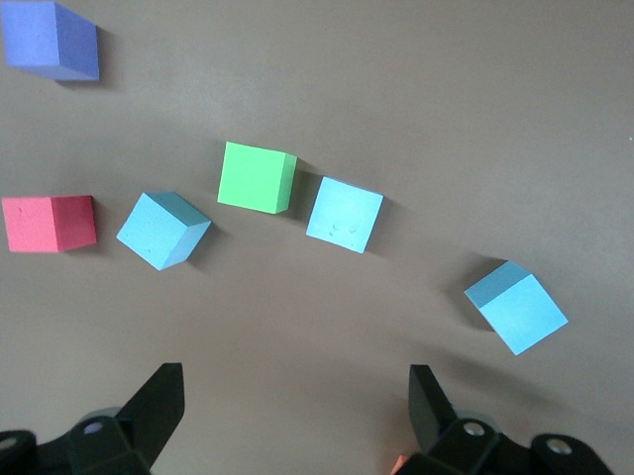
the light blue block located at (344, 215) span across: 6.0 cm
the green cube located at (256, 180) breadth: 7.3 cm
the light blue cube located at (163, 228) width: 8.1 cm
